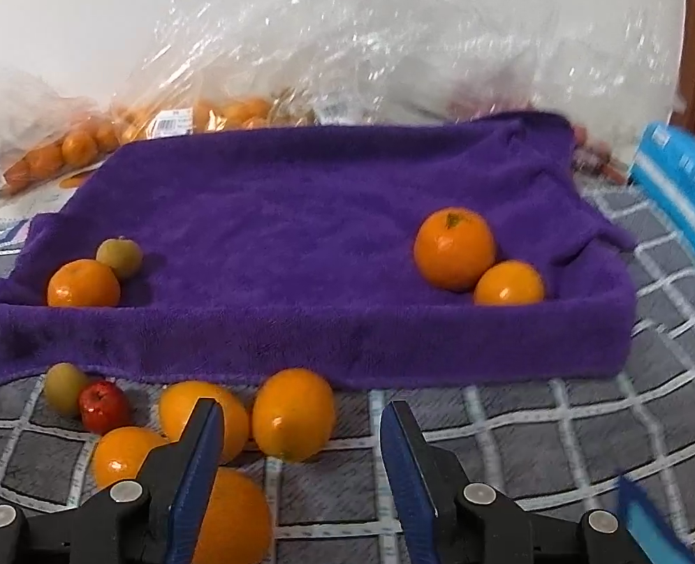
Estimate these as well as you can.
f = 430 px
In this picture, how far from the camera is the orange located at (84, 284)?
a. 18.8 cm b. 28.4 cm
a. 18.8 cm
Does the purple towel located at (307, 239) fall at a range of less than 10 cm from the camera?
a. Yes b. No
b. No
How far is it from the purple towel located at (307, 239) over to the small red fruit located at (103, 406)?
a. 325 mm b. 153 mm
b. 153 mm
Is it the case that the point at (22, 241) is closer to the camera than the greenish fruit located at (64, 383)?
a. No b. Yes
a. No
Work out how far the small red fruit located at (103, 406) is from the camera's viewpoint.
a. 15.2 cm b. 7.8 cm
a. 15.2 cm
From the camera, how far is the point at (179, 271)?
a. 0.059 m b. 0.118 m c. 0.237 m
c. 0.237 m
